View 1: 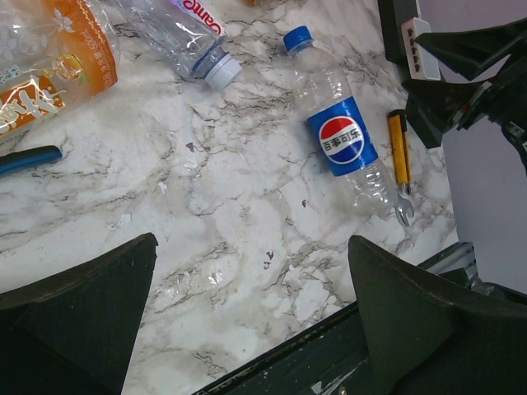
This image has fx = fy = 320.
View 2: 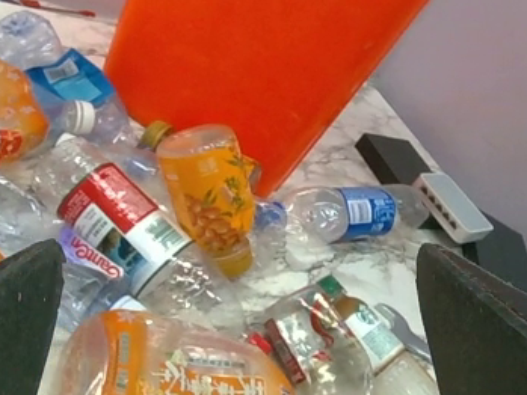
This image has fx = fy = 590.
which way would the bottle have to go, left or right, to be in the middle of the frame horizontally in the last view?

right

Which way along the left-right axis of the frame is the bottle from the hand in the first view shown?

left

